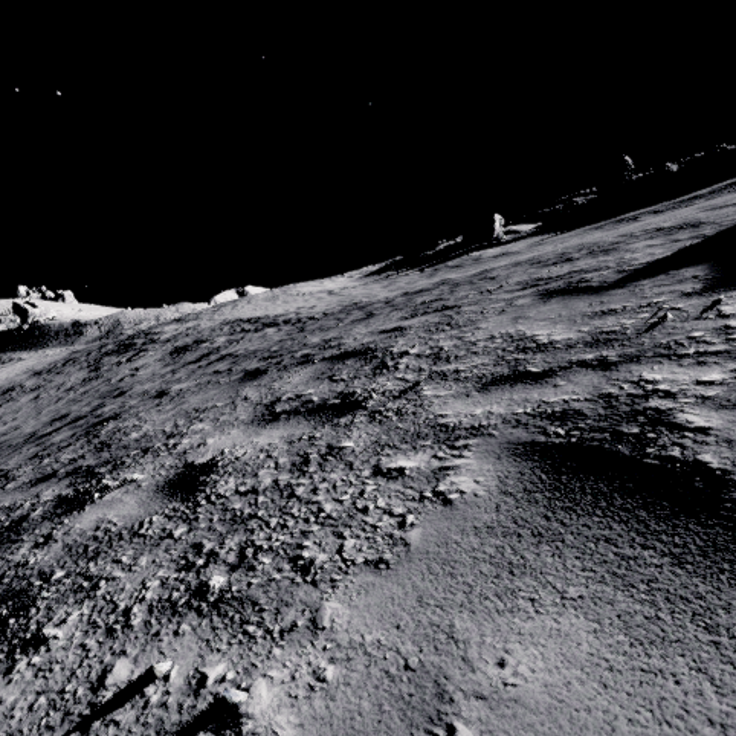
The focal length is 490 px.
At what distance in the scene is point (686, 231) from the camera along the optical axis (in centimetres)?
724

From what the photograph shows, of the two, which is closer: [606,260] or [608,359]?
[608,359]

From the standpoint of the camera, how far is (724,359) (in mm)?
2071

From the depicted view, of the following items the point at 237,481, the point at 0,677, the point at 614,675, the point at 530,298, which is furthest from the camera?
the point at 530,298

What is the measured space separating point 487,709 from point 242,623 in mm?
769

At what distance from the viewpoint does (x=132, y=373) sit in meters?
16.9

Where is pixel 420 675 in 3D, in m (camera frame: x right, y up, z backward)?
(0.11, -0.64, -0.96)

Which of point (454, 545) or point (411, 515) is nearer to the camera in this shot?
point (454, 545)

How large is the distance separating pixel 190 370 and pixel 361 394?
30.0 ft

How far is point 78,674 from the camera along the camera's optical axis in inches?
54.0

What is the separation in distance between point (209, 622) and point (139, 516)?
1.31m

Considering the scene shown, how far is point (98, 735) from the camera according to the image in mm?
1111

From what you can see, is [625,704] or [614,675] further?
[614,675]

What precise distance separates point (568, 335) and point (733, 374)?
59.3 inches

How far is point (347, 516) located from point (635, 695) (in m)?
1.14

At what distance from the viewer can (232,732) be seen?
988 millimetres

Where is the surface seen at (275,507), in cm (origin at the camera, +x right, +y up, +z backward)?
(-39, -60, -207)

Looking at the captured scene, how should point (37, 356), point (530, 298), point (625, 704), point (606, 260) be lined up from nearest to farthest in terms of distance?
1. point (625, 704)
2. point (530, 298)
3. point (606, 260)
4. point (37, 356)

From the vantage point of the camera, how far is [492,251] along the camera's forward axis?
119 ft

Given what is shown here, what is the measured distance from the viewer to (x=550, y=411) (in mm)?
2136

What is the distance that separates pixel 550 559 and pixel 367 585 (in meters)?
0.50

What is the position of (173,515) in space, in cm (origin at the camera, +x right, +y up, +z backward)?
(-93, -72, -239)

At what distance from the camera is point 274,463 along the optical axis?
8.80 ft
